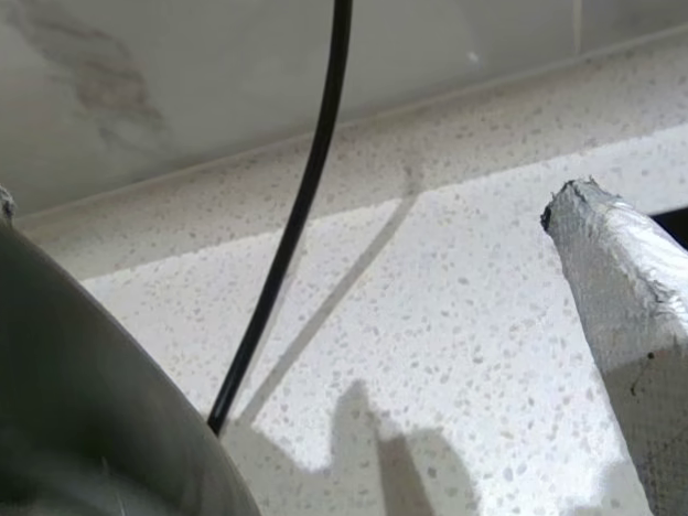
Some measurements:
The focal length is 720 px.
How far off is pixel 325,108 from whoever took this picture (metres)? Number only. 0.337
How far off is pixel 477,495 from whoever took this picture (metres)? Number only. 0.267
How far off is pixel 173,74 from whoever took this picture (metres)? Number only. 0.328
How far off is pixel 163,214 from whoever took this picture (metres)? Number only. 0.374
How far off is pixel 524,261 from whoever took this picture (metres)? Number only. 0.337
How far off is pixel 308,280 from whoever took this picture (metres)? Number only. 0.356
